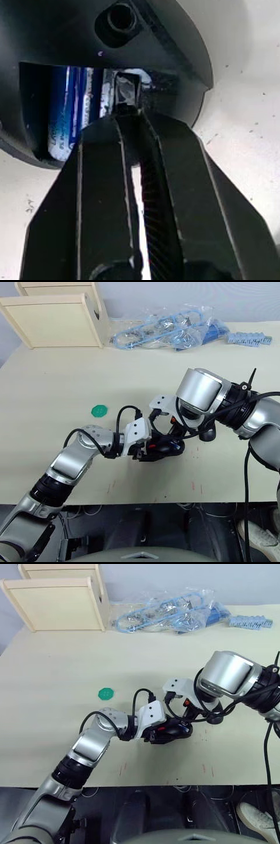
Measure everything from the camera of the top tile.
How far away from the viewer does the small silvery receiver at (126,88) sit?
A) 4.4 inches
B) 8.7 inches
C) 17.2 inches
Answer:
A
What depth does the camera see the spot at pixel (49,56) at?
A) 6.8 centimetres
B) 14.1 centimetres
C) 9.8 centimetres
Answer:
C
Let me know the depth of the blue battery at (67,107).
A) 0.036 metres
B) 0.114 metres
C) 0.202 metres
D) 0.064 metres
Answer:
B
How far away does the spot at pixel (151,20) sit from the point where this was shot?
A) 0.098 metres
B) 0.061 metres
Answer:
A
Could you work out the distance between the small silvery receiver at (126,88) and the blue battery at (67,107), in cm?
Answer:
1.6 centimetres.
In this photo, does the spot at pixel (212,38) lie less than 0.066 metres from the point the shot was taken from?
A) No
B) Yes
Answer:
A
